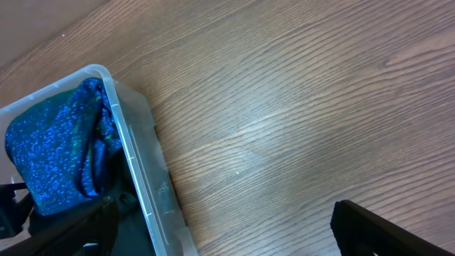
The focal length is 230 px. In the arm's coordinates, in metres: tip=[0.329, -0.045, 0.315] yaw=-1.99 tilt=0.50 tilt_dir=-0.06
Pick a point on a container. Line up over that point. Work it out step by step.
Container: at (171, 237)
Spot straight below the gripper: (260, 153)
Gap right in the picture ≈ -0.131 m
Gap up in the picture ≈ -0.128 m
Picture right, in the arm's axes = (cos(yaw), sin(yaw)) = (cos(-1.99), sin(-1.99)) = (-0.407, -0.913)
Picture up, in the arm's axes = (-sin(yaw), cos(yaw)) = (0.913, -0.407)
Move = gap right × picture right + gap up × picture up = -0.131 × (-0.407, -0.913) + (-0.128) × (0.913, -0.407) = (-0.064, 0.172) m
Goal = tip + move = (0.329, -0.045) + (-0.064, 0.172) = (0.265, 0.127) m
Length of the move = √((-0.064)² + 0.172²) = 0.184 m
Lined up before the move (within 0.02 m)? 0.184 ≥ 0.02, so no
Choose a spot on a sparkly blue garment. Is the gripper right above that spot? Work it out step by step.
Sparkly blue garment: at (62, 139)
Spot straight below the gripper: (260, 153)
Gap right in the picture ≈ -0.275 m
Gap up in the picture ≈ 0.023 m
Picture right, in the arm's axes = (cos(yaw), sin(yaw)) = (cos(-1.99), sin(-1.99)) = (-0.407, -0.913)
Picture up, in the arm's axes = (-sin(yaw), cos(yaw)) = (0.913, -0.407)
Move = gap right × picture right + gap up × picture up = -0.275 × (-0.407, -0.913) + 0.023 × (0.913, -0.407) = (0.133, 0.242) m
Goal = tip + move = (0.329, -0.045) + (0.133, 0.242) = (0.462, 0.197) m
Length of the move = √(0.133² + 0.242²) = 0.276 m
Lined up (within 0.02 m)? 0.276 ≥ 0.02, so no
